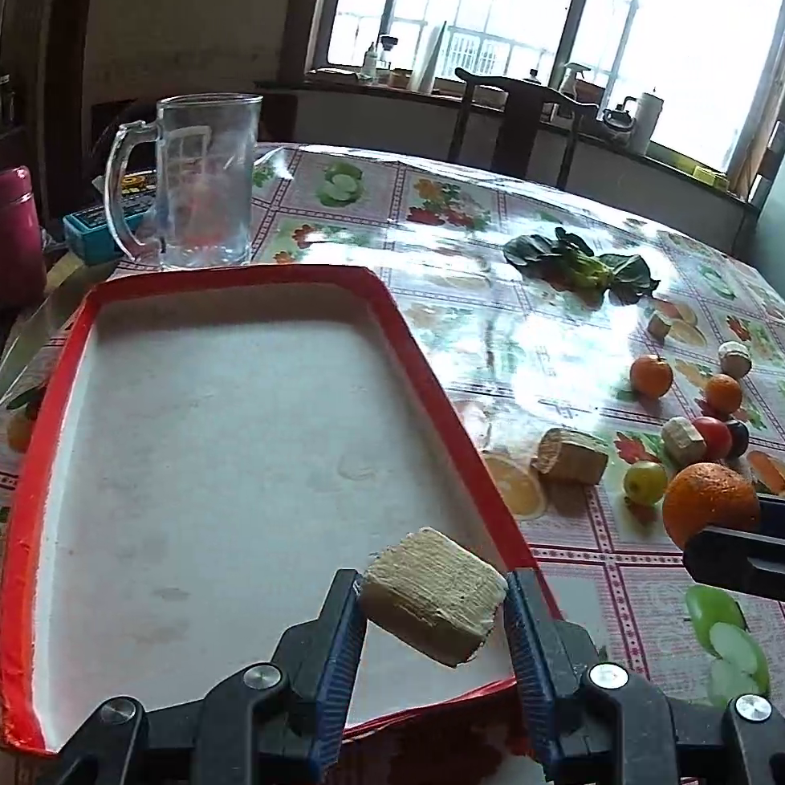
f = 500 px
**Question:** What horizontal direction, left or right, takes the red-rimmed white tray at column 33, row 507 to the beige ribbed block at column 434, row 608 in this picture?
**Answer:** right

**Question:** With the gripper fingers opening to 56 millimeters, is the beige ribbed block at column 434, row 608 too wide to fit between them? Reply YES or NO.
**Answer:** NO

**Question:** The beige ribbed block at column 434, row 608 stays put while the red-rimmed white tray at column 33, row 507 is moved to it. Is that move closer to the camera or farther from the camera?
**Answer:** closer

